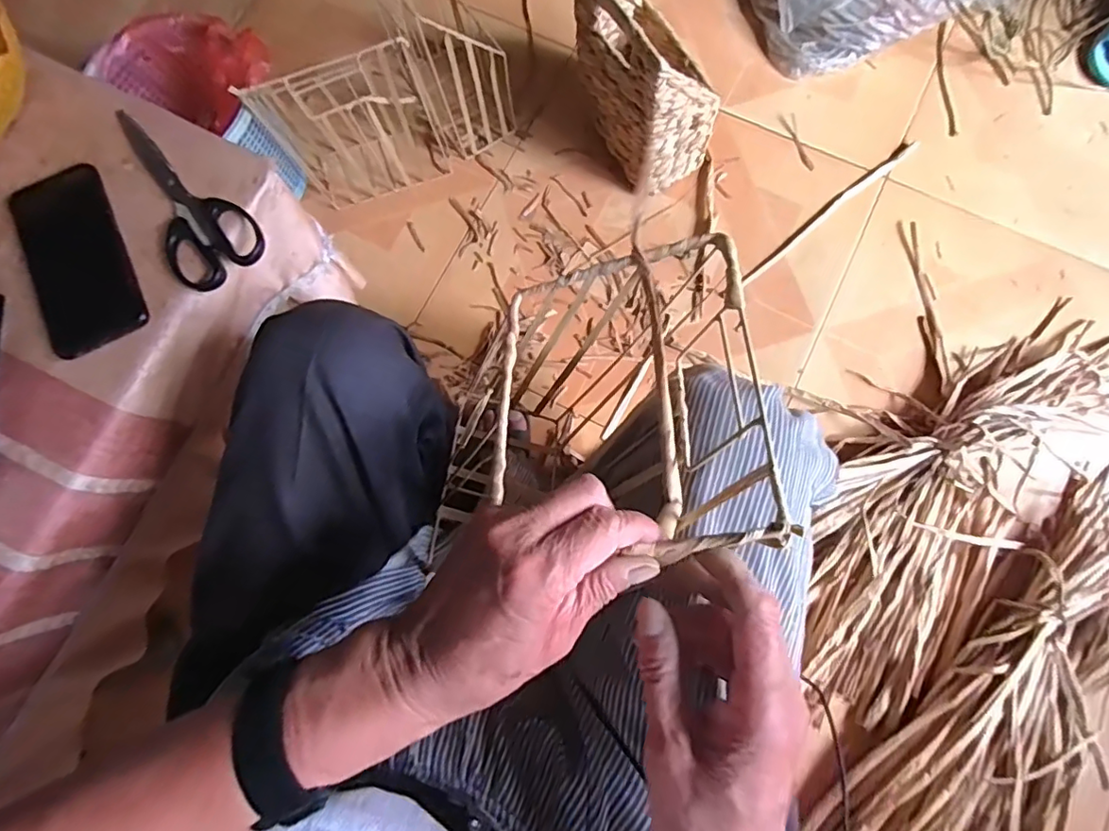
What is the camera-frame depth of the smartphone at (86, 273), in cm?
45.7
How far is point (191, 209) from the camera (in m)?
0.46
